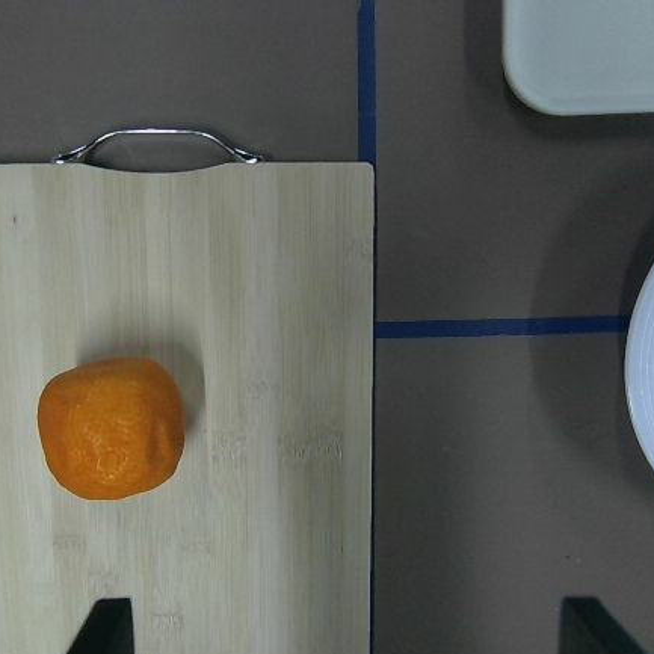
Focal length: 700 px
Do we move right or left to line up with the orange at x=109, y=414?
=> Going by the photo, left.
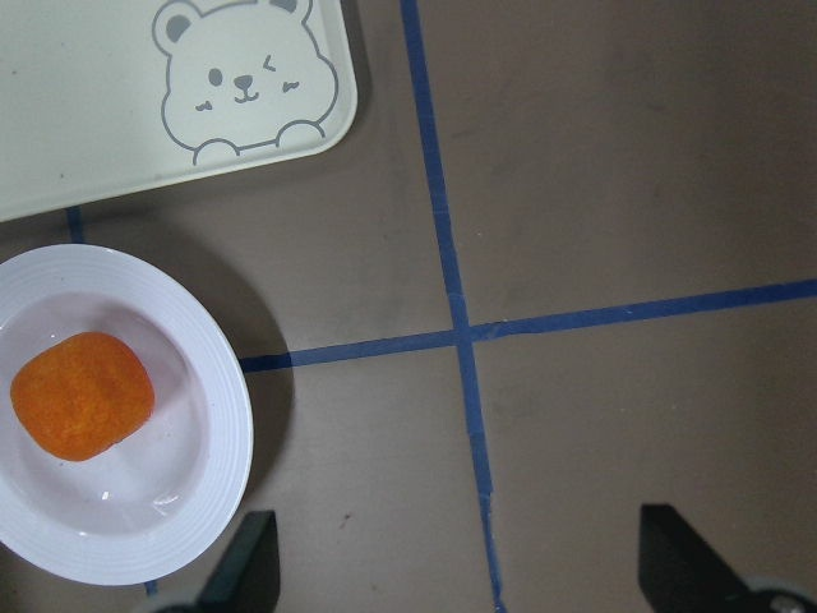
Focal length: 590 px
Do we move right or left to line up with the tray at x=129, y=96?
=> Going by the photo, left.
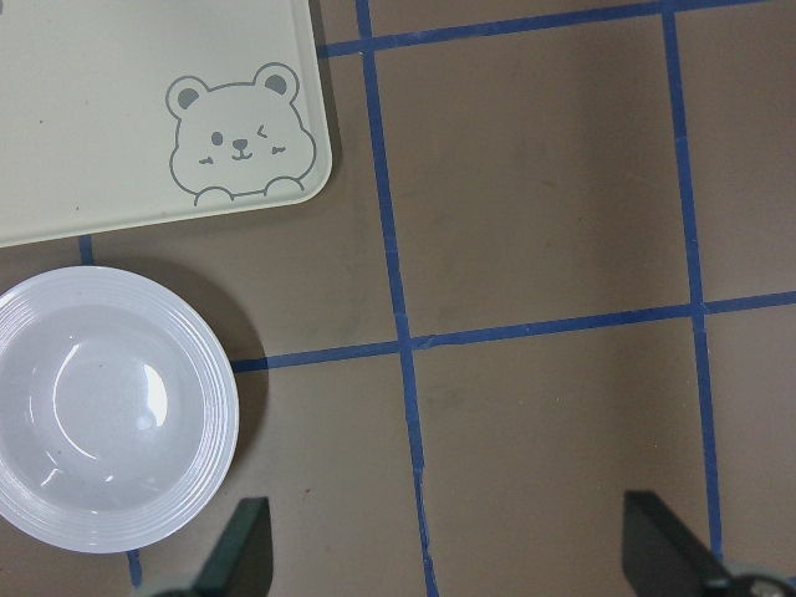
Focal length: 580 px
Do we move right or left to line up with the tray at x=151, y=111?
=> Going by the photo, left.
